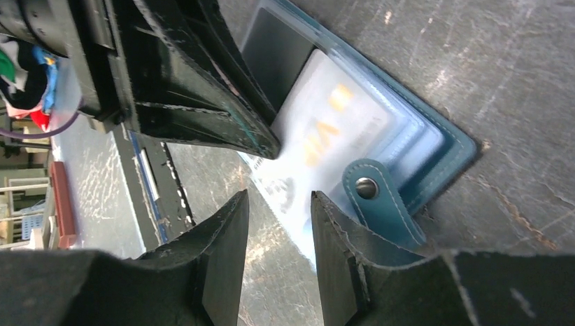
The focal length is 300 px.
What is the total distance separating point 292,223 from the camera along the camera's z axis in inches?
6.82

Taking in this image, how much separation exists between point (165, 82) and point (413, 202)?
13.9 cm

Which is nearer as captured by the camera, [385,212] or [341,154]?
[385,212]

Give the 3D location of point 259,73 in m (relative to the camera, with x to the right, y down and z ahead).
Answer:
(-0.018, -0.058, 0.198)

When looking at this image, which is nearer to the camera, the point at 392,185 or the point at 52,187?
the point at 392,185

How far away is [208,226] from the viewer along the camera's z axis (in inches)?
3.82

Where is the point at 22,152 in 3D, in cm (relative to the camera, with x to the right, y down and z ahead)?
(-433.1, -17.1, 482.9)

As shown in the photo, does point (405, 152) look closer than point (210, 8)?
Yes

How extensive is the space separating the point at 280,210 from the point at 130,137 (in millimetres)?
283

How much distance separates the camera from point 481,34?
0.380 ft

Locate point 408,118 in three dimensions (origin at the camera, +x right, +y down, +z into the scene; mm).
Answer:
(50, -18, 126)

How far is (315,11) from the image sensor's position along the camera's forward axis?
0.17m

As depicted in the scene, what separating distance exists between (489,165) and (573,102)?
1.22 inches

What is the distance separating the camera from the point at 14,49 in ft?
2.22

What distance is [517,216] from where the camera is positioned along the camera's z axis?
0.11 meters

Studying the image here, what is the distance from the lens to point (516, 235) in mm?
110

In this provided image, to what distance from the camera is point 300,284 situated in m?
0.19

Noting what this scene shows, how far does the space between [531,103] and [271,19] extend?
144 millimetres

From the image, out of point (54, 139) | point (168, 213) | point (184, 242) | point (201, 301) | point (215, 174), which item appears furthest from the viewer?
point (54, 139)

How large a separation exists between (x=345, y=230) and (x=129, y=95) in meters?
0.13

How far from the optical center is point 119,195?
41.6 centimetres

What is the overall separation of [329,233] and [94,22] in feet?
0.44

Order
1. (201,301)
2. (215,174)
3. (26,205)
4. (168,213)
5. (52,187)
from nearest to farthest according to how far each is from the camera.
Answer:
(201,301), (215,174), (168,213), (52,187), (26,205)
